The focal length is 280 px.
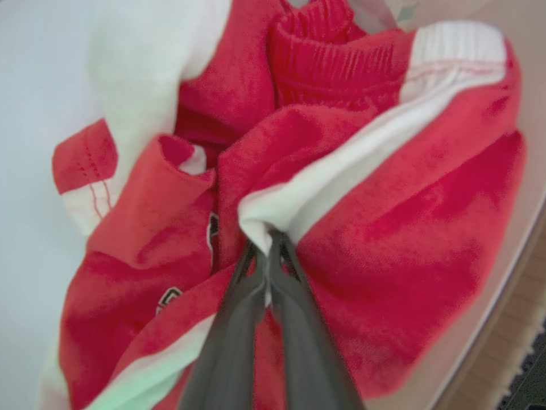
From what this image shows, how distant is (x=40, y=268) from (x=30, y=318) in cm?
2.6

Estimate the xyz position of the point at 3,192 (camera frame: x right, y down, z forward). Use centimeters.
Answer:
(-13.2, -0.6, 12.7)

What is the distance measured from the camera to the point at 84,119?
0.444 ft

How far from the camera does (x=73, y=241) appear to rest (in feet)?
0.445

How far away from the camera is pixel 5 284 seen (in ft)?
0.416

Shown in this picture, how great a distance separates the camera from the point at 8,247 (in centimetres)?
12.7

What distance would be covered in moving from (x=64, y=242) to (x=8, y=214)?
2.9 cm

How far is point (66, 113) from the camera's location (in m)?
0.134

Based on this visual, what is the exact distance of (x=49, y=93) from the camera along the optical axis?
0.434ft

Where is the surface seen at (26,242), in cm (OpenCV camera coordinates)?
(-12.3, 1.9, 13.0)

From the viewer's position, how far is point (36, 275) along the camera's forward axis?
131 mm

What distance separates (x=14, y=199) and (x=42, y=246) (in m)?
0.027

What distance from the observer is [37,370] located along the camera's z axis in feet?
0.431

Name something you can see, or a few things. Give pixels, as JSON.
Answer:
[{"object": "clothing", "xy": [381, 200]}]
